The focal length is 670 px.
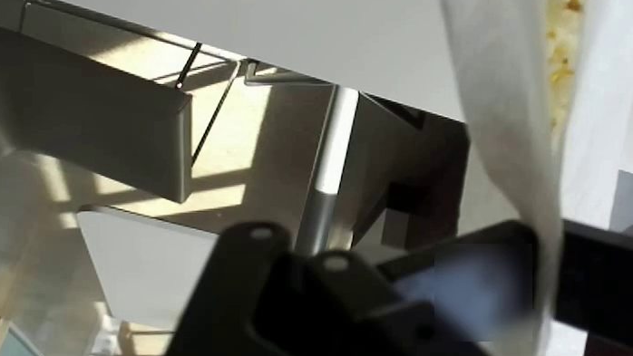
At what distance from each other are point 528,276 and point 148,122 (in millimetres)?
1352

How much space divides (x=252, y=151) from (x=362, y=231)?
0.61 metres

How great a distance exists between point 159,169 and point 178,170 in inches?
1.66

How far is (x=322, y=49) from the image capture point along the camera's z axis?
0.55m

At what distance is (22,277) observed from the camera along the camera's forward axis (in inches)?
172.70

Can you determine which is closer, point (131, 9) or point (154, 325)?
point (131, 9)

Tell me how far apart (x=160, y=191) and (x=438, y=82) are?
1238 mm

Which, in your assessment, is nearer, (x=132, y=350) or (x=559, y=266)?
(x=559, y=266)

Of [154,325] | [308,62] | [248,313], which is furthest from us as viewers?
[154,325]

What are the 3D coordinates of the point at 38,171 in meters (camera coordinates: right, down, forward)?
(-1.140, -0.031, 2.908)

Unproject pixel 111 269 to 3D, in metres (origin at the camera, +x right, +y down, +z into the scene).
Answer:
(-0.384, 0.172, 1.324)

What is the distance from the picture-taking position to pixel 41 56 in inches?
50.94

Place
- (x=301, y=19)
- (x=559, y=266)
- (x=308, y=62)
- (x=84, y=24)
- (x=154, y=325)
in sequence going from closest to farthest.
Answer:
1. (x=559, y=266)
2. (x=301, y=19)
3. (x=308, y=62)
4. (x=154, y=325)
5. (x=84, y=24)

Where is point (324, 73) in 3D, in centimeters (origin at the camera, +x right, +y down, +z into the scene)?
(0.7, -9.1, 57.7)

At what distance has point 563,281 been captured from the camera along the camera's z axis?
0.13 m

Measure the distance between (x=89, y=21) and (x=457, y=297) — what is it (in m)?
2.00

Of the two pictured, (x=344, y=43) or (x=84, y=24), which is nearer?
(x=344, y=43)

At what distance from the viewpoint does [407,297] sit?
110 mm

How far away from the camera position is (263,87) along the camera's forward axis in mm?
2043

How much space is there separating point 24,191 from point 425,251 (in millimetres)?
3289

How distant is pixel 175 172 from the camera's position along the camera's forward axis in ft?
5.23

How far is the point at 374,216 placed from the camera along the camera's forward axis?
256.3 centimetres

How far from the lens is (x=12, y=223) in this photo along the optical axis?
3543 mm
